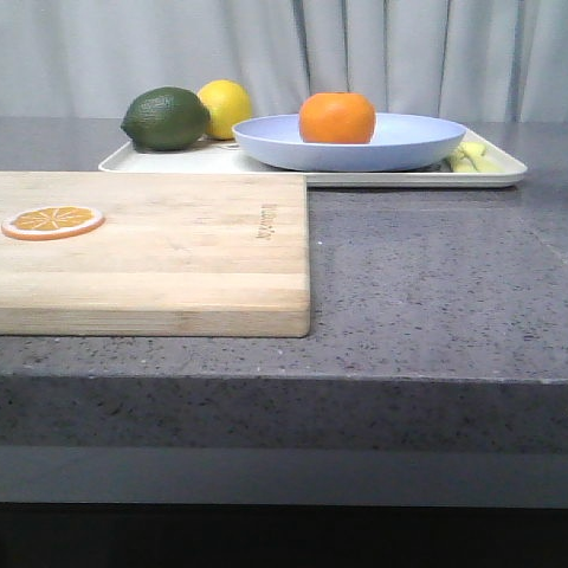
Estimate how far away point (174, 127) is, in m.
0.591
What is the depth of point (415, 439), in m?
0.256
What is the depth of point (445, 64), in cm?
79.9
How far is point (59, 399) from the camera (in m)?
0.251
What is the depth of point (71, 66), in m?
0.826
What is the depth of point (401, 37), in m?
0.789
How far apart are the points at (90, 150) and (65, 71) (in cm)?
11.3
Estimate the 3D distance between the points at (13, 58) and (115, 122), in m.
0.155
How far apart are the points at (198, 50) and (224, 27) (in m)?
0.046
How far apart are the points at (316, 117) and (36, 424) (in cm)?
37.9
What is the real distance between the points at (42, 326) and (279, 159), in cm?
27.8
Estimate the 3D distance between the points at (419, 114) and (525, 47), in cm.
17.9
